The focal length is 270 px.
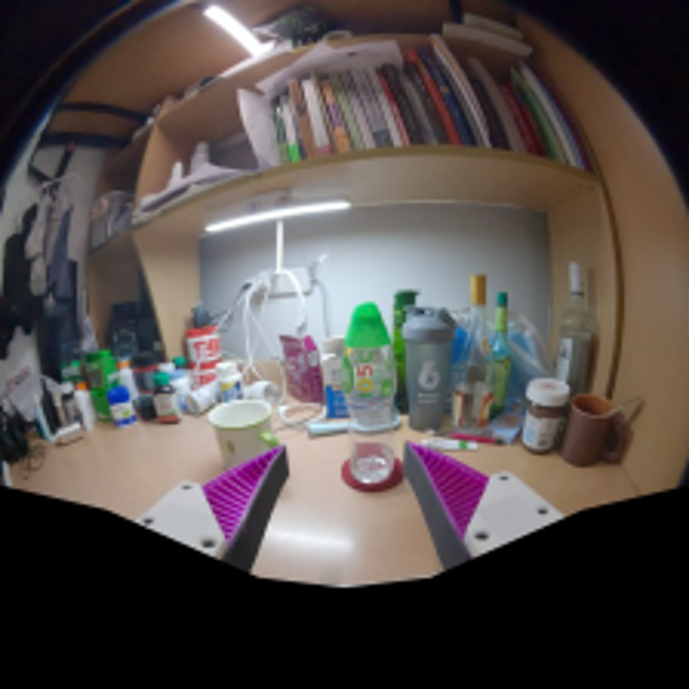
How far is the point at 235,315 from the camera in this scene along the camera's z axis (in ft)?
2.69

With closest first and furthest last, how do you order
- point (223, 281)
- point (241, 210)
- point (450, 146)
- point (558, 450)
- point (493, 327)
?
point (450, 146)
point (558, 450)
point (493, 327)
point (241, 210)
point (223, 281)

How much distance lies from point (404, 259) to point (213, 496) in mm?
703

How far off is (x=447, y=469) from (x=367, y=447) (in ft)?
0.68

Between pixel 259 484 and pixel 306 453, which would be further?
pixel 306 453

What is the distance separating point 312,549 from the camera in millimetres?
218

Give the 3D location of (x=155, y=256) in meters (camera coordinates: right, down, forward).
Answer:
(-0.487, -0.222, 0.536)

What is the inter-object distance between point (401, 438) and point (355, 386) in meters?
0.21

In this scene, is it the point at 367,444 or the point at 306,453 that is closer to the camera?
the point at 367,444

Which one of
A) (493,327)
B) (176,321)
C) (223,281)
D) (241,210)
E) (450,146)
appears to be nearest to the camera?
(450,146)

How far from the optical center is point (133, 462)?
1.047 feet

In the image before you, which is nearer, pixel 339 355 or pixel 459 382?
pixel 459 382

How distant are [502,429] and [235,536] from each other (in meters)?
0.47

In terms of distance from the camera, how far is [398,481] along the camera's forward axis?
324 millimetres

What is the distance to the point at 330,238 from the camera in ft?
2.38

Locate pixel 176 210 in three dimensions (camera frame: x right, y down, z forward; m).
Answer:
(-0.334, -0.264, 0.408)

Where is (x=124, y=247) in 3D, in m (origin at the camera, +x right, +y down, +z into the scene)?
(-0.637, -0.276, 0.534)

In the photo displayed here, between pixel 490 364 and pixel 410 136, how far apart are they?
39.9 centimetres

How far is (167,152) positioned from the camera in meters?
0.46

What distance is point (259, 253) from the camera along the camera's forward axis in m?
0.78

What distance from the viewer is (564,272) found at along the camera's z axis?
0.44 meters

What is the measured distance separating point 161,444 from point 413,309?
53.6 cm

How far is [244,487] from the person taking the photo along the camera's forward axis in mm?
104
